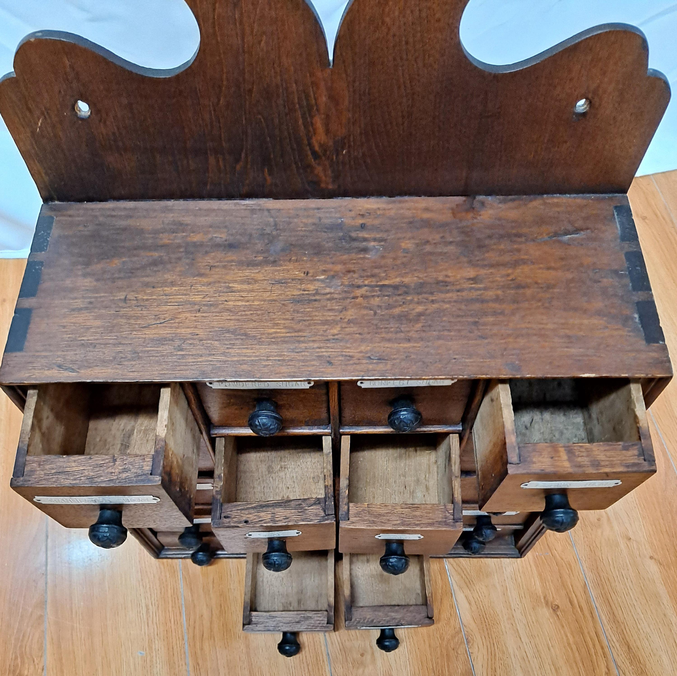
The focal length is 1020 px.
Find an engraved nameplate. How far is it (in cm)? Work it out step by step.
Position in the image: (95, 499)
Endpoints: (33, 499), (159, 499)
Apparent span = 159 − 33 = 126 px
Physical span ≈ 7.5 cm
Depth = focal length × physical span ÷ apparent span = 1020 × 7.5 ÷ 126 = 60.7 cm
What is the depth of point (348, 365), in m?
0.60
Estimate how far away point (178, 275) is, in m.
0.64
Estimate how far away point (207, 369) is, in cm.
60.1
